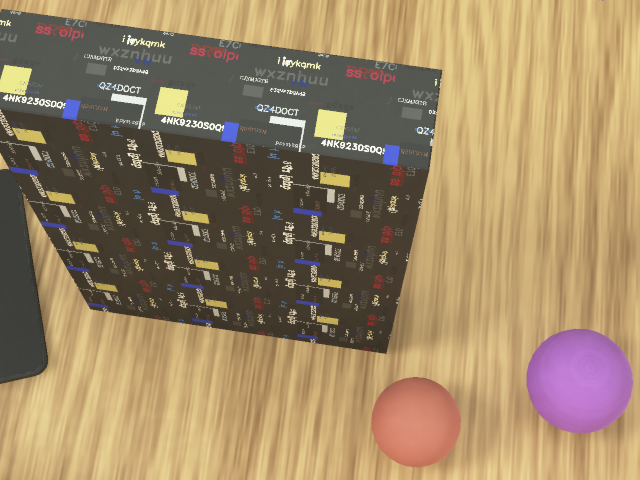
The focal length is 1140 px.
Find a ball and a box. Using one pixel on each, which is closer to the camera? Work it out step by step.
Ball: at (416, 422), depth ≈ 69.7 cm
Box: at (219, 174), depth ≈ 53.5 cm
Compare the depths: 53.5 < 69.7
Answer: box
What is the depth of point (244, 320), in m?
0.748
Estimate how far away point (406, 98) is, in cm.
50.8
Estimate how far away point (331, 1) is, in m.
0.872
